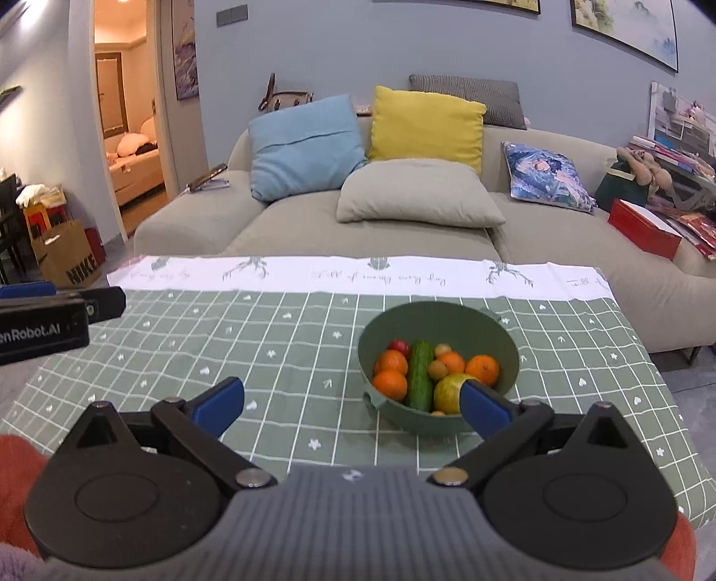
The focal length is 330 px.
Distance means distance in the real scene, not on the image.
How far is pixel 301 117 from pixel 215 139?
0.621m

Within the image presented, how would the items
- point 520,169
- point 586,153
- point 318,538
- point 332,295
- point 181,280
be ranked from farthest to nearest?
point 586,153 → point 520,169 → point 181,280 → point 332,295 → point 318,538

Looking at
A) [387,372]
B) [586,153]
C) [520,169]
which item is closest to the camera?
[387,372]

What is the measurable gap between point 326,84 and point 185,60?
178.6 centimetres

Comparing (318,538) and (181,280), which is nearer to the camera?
(318,538)

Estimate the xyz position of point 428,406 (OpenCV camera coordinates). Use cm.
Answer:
(8.8, 12.2, 37.2)

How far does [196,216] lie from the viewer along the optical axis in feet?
2.967

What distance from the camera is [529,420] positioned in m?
0.077

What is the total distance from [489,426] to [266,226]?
92.1cm

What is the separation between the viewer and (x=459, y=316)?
0.455 m

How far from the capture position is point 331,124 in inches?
45.63

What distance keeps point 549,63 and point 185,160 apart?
9.460 ft

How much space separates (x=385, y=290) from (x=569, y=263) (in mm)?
498

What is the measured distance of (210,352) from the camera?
0.503 metres

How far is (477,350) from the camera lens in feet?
1.449

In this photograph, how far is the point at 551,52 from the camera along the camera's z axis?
1.036 m

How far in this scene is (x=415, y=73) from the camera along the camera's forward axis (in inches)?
48.94

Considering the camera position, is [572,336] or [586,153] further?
[586,153]

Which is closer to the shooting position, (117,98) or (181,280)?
(181,280)

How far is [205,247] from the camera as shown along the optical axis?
0.864 m

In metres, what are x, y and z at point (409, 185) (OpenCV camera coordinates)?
(0.158, -0.326, 0.893)

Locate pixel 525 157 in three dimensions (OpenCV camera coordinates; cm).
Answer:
(64.7, -54.4, 105.9)

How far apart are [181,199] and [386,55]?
3.553 feet
